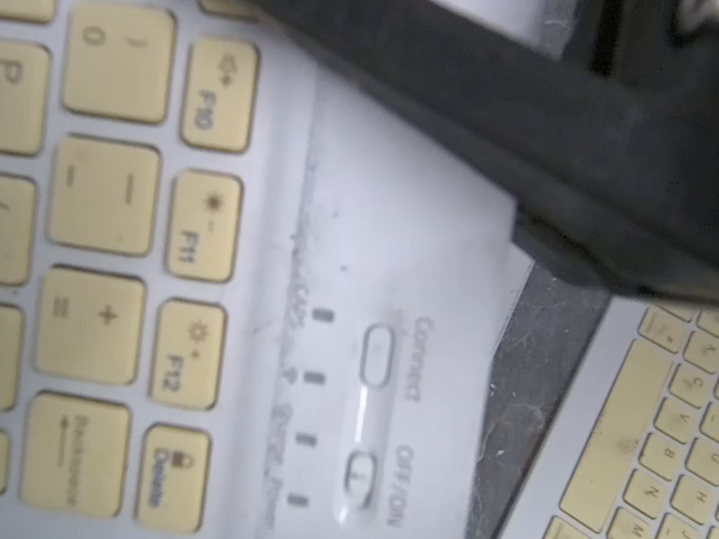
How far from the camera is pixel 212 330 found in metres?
0.075

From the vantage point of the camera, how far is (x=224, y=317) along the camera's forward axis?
75 millimetres

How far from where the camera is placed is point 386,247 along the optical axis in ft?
0.244

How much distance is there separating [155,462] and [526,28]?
2.85 inches

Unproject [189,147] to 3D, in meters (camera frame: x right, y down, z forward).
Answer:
(-0.023, -0.015, 0.075)

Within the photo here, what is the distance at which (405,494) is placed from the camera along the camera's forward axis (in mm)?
75

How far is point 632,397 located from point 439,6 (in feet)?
0.787

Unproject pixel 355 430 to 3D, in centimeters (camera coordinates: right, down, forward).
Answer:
(-0.1, 2.0, 7.5)

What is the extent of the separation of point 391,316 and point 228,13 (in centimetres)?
4.3

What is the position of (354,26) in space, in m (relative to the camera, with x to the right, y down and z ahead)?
(-0.001, -0.025, 0.063)

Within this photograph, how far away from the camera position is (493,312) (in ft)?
0.246

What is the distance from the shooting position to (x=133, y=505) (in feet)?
0.249

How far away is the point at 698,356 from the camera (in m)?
0.265

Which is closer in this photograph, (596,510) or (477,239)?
(477,239)

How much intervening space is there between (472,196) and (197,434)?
0.047 meters

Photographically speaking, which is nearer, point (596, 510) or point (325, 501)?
point (325, 501)

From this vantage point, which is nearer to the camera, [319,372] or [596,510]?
[319,372]

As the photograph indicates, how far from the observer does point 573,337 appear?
272 mm

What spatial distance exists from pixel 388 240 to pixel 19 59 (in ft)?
0.180

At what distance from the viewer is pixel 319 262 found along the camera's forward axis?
74 millimetres
